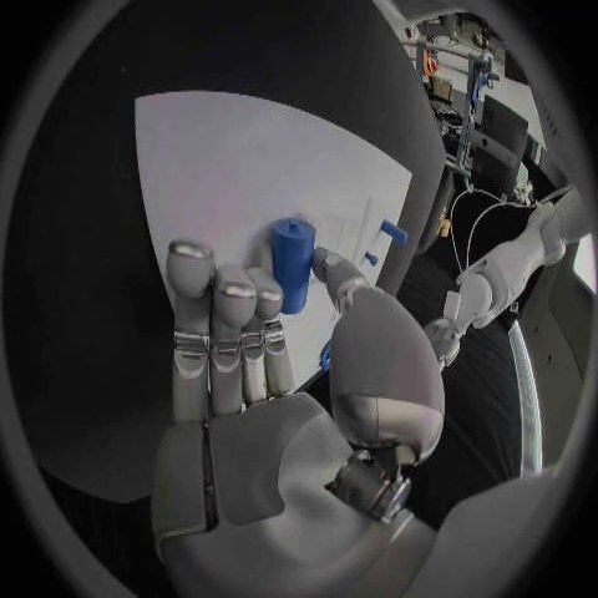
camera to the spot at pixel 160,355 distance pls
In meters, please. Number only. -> 0.114
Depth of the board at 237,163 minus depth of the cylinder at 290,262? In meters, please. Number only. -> -0.030
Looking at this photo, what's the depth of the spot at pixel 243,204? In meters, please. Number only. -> 0.101
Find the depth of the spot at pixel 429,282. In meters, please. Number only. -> 1.802
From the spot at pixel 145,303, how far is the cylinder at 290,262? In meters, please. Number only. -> 0.108
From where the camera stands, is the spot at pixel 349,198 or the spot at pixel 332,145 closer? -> spot at pixel 332,145
